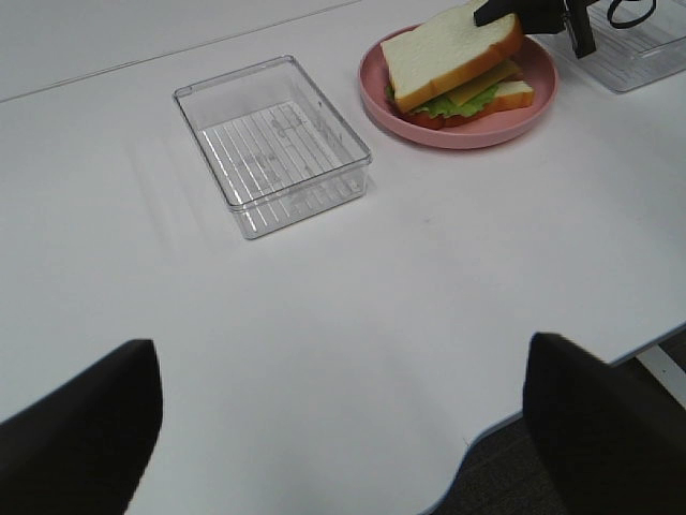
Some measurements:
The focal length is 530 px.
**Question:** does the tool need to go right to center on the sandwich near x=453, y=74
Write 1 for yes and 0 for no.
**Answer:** 1

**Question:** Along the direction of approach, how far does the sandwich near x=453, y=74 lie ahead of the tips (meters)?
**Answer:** 0.431

